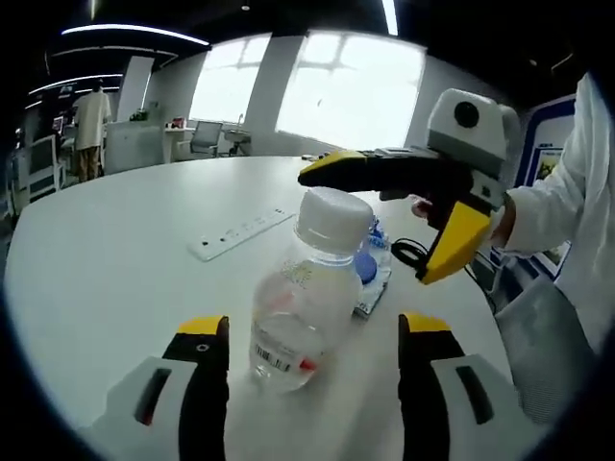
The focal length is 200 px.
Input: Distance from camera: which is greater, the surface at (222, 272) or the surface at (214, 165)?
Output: The surface at (214, 165)
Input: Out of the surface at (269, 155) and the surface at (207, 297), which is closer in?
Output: The surface at (207, 297)
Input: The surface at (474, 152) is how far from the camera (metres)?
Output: 0.115 m
